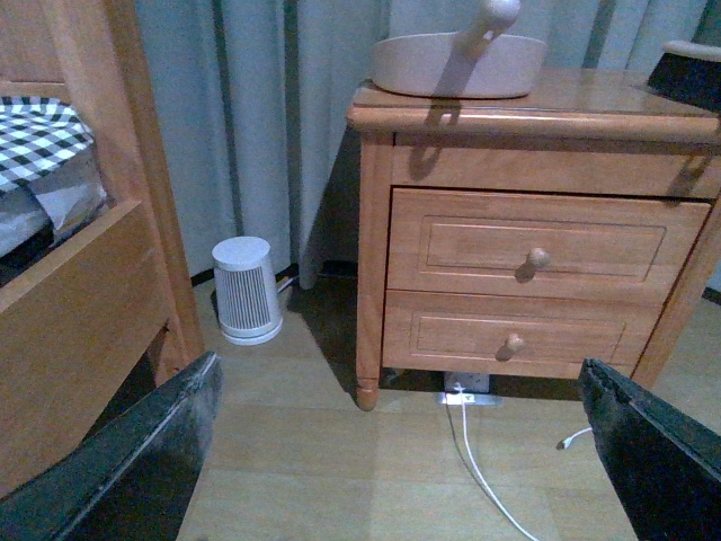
the checked pillow at 39,135 left or right of hand = left
the checked pillow at 39,135 observed depth = 389 millimeters
